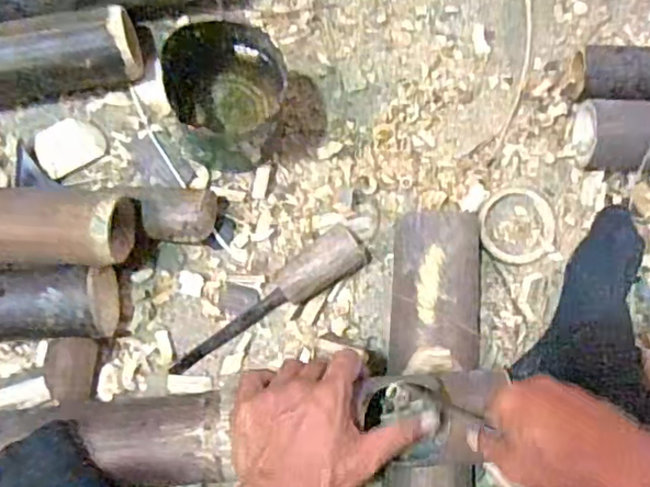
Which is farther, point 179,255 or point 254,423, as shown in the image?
point 179,255

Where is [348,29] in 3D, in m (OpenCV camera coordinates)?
(0.024, -0.214, 0.667)

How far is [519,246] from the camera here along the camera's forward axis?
2.047 feet

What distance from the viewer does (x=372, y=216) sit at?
63.2 cm

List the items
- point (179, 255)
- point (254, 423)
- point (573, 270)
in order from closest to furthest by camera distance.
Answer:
point (254, 423) → point (573, 270) → point (179, 255)

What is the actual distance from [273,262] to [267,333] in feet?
0.222

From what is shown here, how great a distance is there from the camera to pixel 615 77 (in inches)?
24.71

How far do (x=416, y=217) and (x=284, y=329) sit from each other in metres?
0.162

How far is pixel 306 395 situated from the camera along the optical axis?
1.557ft

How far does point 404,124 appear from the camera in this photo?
642 mm

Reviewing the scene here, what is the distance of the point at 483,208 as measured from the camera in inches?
24.66

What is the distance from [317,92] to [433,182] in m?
0.145

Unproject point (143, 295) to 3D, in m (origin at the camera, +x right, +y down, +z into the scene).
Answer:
(-0.167, 0.049, 0.617)

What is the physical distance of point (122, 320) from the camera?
0.609 metres

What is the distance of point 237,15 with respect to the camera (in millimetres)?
666

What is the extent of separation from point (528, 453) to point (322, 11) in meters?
0.470

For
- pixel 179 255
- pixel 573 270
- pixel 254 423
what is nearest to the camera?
pixel 254 423

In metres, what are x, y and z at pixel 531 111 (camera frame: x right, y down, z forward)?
(0.205, -0.130, 0.646)

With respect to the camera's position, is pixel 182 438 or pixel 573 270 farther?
pixel 573 270

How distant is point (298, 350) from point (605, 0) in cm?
47.6

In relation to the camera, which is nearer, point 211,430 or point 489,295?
point 211,430

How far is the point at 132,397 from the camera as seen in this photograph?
0.607 metres

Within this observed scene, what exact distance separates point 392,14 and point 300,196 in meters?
0.208
